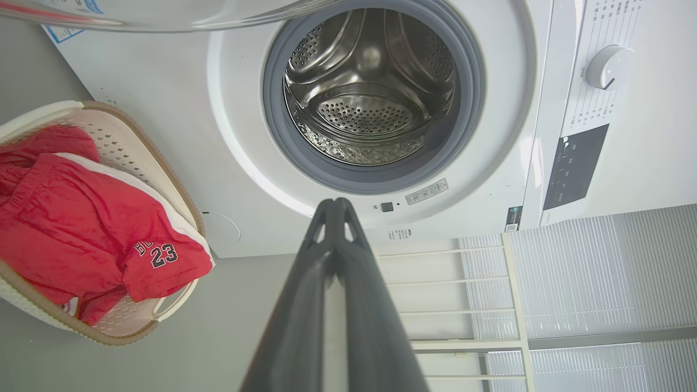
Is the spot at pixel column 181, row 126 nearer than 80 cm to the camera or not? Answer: yep
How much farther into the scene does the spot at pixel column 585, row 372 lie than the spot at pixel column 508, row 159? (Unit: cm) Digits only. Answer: 120.1
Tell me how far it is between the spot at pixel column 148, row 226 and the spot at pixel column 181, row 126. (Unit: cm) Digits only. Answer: 17.5
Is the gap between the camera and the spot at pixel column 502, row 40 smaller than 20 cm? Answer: nope
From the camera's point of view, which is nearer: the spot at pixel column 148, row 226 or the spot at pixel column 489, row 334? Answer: spot at pixel column 148, row 226
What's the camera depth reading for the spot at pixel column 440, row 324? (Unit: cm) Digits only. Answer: 187.2
